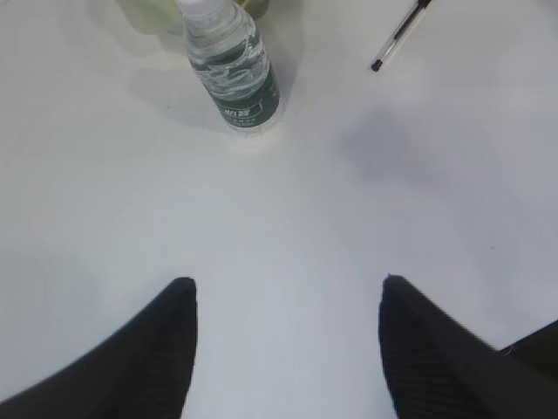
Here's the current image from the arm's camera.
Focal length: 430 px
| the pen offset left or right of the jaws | right by 5 in |
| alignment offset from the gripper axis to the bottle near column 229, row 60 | left by 2 in; up by 2 in |
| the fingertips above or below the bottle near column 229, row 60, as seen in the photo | below |
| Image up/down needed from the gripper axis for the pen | up |
